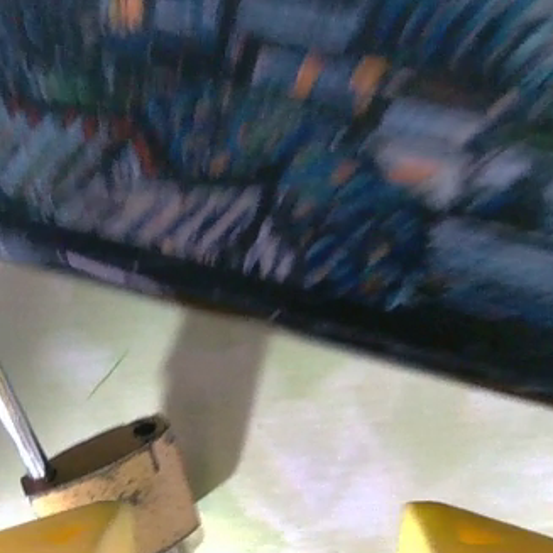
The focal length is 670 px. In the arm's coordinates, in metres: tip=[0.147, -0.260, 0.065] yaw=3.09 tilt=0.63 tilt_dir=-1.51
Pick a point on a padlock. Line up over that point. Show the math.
Padlock: at (131, 464)
Where the gripper would land: (286, 450)
Error right in the picture: about -0.028 m
Error up in the picture: about 0.000 m
Picture right, in the arm's axes = (cos(yaw), sin(yaw)) = (cos(3.09), sin(3.09)) = (-0.999, 0.052)
Picture up, in the arm's axes = (-sin(yaw), cos(yaw)) = (-0.052, -0.999)
Move = error right * picture right + error up * picture up = -0.028 * (-0.999, 0.052) + 0.000 * (-0.052, -0.999) = (0.028, -0.001) m
Goal = tip + move = (0.147, -0.260) + (0.028, -0.001) = (0.175, -0.261) m
Distance to move = sqrt(0.028^2 + (-0.001)^2) = 0.028 m
Lined up before moving (within 0.02 m)? 0.028 >= 0.02, so no
